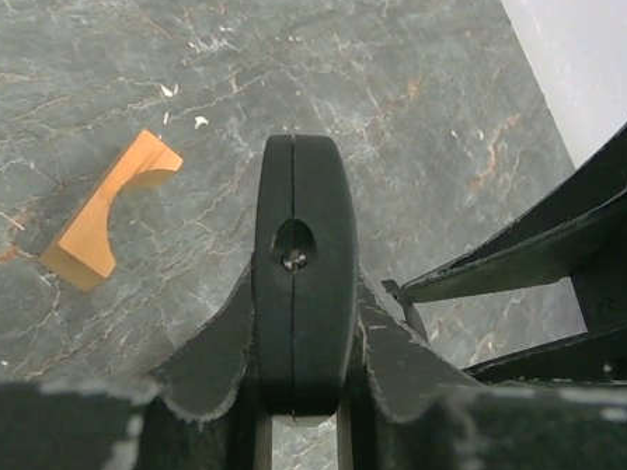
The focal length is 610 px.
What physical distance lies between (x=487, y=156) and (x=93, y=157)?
382 mm

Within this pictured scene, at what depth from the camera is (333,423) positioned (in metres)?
0.34

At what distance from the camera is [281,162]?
8.1cm

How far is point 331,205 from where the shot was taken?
0.08 metres

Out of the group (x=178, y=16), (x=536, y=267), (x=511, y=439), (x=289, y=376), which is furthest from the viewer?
(x=178, y=16)

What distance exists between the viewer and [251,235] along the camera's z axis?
0.35m

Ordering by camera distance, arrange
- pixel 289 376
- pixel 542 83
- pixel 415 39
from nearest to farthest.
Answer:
pixel 289 376, pixel 415 39, pixel 542 83

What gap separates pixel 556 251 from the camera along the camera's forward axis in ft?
0.78

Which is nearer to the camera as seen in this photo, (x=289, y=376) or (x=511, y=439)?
(x=511, y=439)

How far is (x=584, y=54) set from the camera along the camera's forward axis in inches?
28.50

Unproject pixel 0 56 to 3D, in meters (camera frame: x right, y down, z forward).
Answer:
(-0.147, -0.084, 0.278)

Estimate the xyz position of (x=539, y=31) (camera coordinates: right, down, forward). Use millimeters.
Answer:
(287, -259, 749)

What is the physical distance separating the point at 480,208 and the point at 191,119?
0.934 ft

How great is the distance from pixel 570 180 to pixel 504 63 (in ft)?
1.59

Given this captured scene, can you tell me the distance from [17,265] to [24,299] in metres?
0.01

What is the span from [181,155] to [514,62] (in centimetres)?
48.0

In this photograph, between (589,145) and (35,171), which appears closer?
(35,171)

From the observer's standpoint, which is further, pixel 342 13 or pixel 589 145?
pixel 589 145

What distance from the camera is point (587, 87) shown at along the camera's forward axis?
0.73 m

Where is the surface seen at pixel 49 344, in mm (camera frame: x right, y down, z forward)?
(-110, 46, 256)

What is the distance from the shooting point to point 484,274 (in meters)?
0.25

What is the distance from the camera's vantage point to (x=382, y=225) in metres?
0.43

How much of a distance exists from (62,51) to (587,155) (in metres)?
0.62
